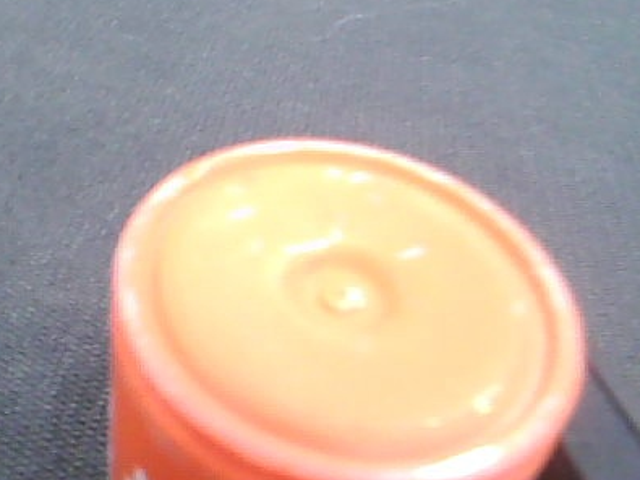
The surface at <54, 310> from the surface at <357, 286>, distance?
3.3 inches
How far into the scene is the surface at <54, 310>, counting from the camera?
5.9 inches
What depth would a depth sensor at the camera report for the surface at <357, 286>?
3.4 inches
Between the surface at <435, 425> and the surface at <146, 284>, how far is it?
1.2 inches
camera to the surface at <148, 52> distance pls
8.7 inches
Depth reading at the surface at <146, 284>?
3.2 inches
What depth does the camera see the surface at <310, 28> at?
9.8 inches
